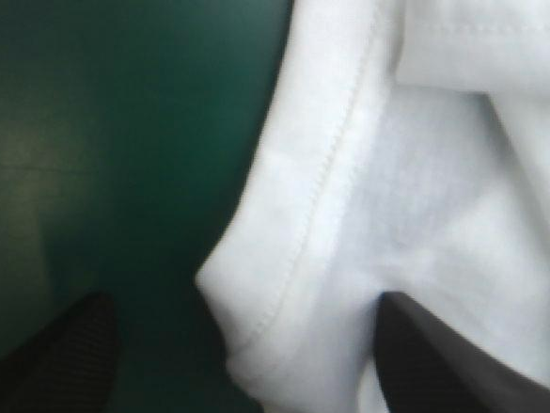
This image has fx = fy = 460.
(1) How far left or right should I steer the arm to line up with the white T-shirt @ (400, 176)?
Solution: Right: 1.4 in.
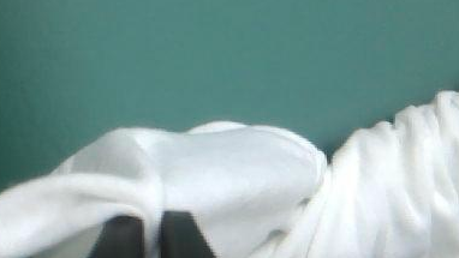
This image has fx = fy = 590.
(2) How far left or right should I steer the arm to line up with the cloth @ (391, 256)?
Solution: Right: 4.3 in.
